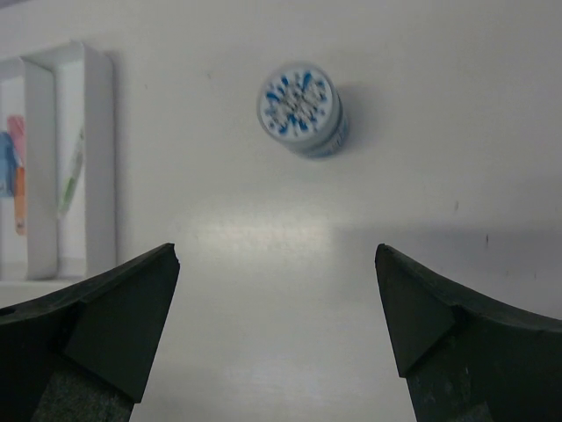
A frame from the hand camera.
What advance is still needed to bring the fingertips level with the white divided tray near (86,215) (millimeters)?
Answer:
142 mm
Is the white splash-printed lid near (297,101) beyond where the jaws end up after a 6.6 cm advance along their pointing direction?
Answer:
yes
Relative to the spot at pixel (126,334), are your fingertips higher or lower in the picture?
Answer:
higher
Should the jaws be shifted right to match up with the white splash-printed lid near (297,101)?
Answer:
yes
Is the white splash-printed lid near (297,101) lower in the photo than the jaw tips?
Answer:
no
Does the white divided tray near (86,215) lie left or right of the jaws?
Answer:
left
